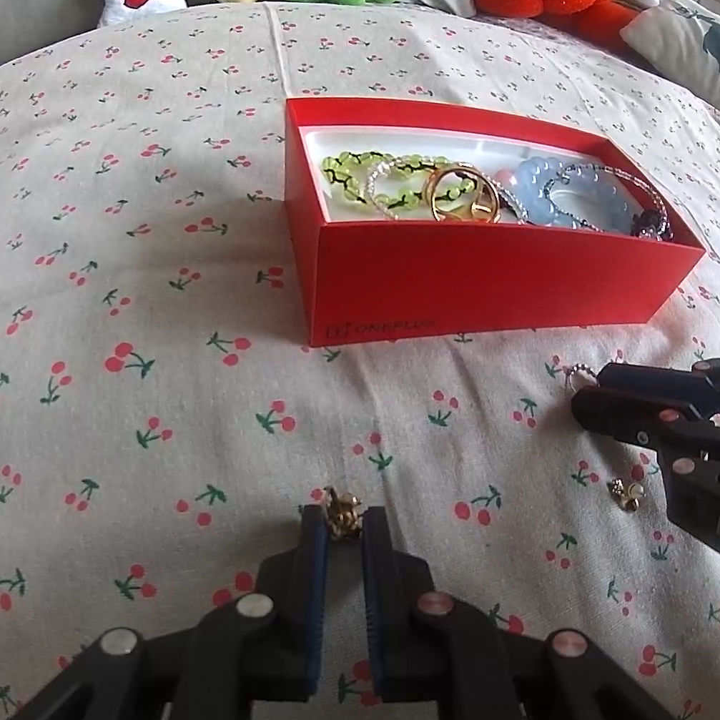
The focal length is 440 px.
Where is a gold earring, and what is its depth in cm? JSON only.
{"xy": [342, 511], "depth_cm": 12.6}
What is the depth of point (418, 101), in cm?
15.8
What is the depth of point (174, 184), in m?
0.192
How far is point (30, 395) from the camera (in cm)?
13.1
